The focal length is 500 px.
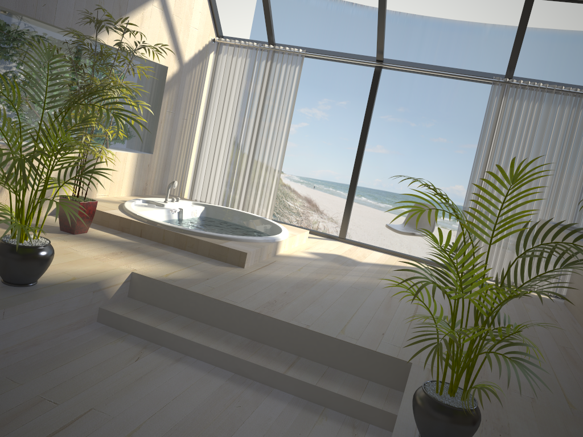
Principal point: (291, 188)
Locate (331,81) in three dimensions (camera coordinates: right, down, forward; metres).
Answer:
(1.25, -3.34, 15.71)

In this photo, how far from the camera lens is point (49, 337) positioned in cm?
271

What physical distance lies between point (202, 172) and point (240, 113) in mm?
891

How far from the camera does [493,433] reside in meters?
2.14

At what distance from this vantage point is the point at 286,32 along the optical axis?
1528cm

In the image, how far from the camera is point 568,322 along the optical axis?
14.0ft

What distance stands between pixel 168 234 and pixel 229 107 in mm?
2483

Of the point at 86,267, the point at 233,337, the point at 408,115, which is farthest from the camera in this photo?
the point at 408,115

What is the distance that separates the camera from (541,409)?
2.47 meters

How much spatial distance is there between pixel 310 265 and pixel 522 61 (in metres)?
12.7

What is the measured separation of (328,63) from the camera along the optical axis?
15.6 m

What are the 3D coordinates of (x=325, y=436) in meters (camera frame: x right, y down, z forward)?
(0.16, 1.15, 2.34)

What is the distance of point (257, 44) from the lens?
20.0 ft

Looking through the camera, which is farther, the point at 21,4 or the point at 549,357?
the point at 21,4

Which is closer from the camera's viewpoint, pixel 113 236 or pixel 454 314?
pixel 454 314

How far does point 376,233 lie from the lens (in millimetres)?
15995

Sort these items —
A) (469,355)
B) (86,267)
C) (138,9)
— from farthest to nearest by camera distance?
(138,9) → (86,267) → (469,355)

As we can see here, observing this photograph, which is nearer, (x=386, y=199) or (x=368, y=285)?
(x=368, y=285)

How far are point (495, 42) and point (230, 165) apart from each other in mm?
11611

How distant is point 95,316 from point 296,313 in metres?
1.22

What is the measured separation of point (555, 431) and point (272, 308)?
161cm

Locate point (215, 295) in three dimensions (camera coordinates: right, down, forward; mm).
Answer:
(-479, 673, 3173)

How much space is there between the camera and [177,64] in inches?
222
